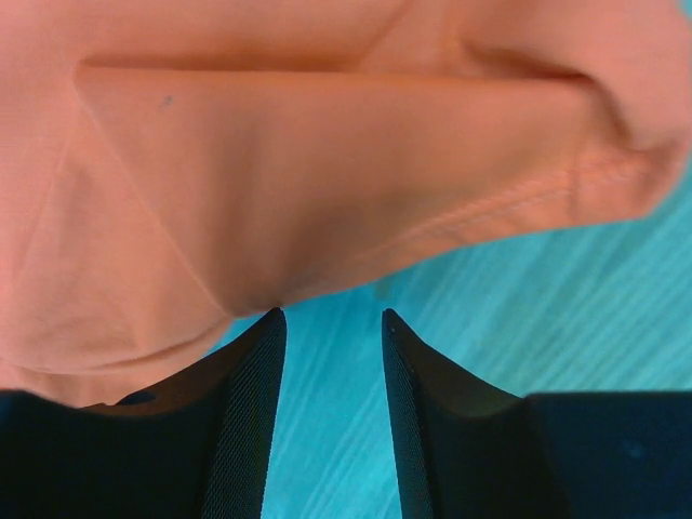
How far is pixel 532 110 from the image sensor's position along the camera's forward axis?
12.1 centimetres

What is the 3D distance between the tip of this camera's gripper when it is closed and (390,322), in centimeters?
3.0

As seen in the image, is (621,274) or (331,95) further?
(621,274)

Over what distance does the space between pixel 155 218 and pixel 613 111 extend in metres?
0.142

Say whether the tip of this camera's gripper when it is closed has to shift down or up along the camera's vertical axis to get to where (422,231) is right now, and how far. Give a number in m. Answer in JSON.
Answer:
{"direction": "up", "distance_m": 0.028}

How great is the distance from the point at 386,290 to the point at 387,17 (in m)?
0.087

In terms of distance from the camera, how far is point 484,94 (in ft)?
0.390

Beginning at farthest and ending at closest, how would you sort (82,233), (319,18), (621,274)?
1. (621,274)
2. (82,233)
3. (319,18)

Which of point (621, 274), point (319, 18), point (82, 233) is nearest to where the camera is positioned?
point (319, 18)

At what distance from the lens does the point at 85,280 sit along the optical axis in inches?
5.54

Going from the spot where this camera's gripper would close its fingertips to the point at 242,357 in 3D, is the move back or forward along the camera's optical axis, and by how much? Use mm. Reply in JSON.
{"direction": "back", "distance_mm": 52}

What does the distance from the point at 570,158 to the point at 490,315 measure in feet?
0.210

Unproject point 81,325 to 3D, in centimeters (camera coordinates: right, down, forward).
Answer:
(-9.5, 2.1, 14.8)

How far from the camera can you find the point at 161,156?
12.3 centimetres

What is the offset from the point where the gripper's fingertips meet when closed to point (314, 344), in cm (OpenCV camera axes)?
(-0.8, 1.5, 1.9)

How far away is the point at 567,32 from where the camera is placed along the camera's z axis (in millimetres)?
111

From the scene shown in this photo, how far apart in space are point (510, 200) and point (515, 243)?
0.67 inches

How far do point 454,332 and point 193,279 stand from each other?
10.1 cm

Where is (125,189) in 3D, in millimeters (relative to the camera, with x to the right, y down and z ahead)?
(-68, -23, 128)

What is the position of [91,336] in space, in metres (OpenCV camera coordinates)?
(-0.093, 0.026, 0.151)

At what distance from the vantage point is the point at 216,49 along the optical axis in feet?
0.364

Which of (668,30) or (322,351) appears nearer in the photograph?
(668,30)

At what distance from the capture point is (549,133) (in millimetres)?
125

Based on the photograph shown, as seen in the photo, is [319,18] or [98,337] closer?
[319,18]

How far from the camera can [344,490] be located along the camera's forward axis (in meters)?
0.226

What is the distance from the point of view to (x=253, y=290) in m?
0.150

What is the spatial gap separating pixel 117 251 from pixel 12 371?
0.074 meters
